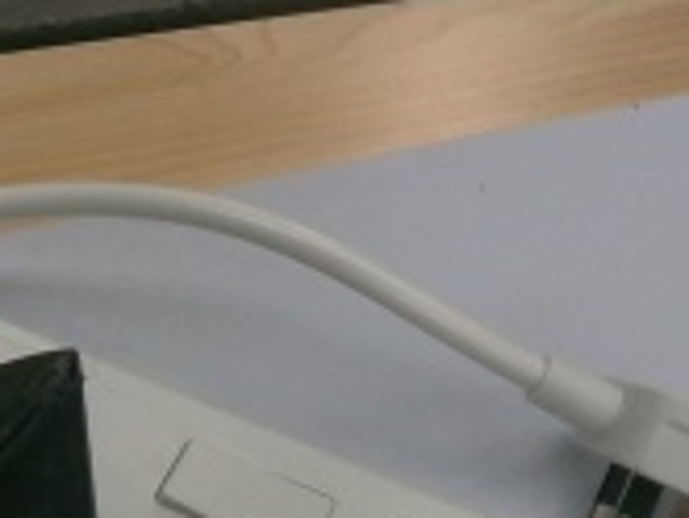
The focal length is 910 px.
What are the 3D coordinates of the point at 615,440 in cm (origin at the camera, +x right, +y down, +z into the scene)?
(5.4, 3.6, 17.6)

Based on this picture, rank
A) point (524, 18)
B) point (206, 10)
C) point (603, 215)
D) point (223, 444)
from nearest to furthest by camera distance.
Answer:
point (223, 444) → point (603, 215) → point (524, 18) → point (206, 10)

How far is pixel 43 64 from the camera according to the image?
0.305 metres

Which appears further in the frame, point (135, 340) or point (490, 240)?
point (490, 240)

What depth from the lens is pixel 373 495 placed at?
16.4 centimetres

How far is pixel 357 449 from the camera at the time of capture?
20.0 cm

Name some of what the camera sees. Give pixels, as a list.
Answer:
- cable [110,210]

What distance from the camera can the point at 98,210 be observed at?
0.621 feet

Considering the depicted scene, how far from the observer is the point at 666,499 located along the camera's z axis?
0.176 meters

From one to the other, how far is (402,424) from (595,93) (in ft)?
0.597

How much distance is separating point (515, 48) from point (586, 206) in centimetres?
10.8

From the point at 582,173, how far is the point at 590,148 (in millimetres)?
13

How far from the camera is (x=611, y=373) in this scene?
0.222 m

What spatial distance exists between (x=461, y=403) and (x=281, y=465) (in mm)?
60

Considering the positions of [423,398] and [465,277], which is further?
[465,277]

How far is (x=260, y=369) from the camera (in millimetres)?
211

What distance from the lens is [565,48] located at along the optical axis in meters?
0.353

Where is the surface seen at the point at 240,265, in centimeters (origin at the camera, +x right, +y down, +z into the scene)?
(-2.6, 0.2, 23.2)
